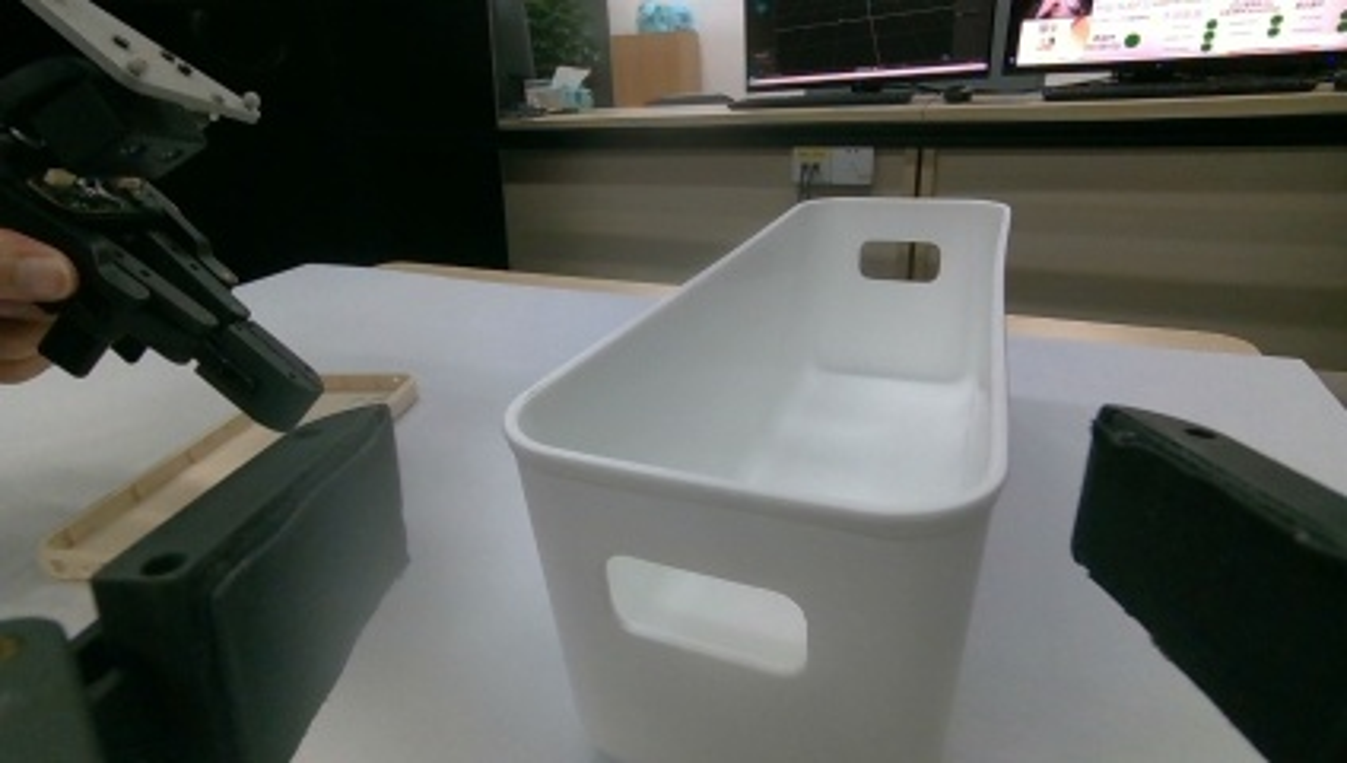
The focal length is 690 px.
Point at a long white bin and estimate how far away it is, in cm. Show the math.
Pixel: (779, 526)
Edge pixels: (522, 481), (1002, 481)
Size in the image = 1002 − 522 = 480 px
Physical size ≈ 8.9 cm
Depth = focal length × physical size / size in the image = 690 × 8.9 / 480 = 12.8 cm
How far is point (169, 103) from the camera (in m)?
0.242
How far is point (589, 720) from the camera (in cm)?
17.0
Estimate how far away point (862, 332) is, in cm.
37.7
